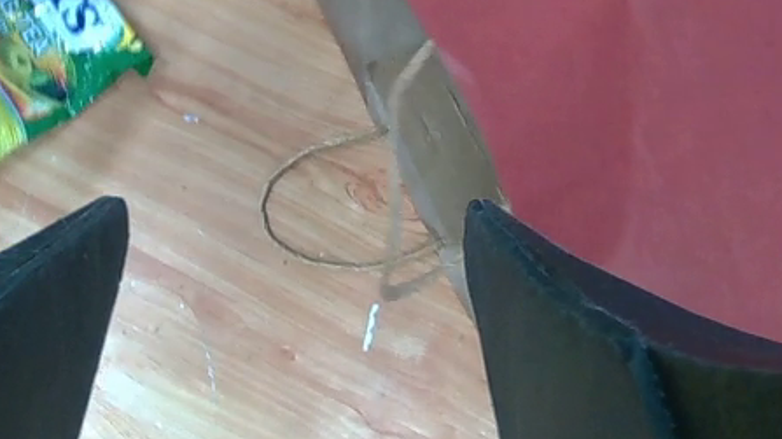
Would a sideways shift to the camera's right take the gripper toward or away from the colourful packet at <25, 39>? Return JSON. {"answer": "away from"}
Which answer, right or left, is the true side of the gripper where the colourful packet at <25, 39> sits in the camera view? Return JSON. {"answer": "left"}
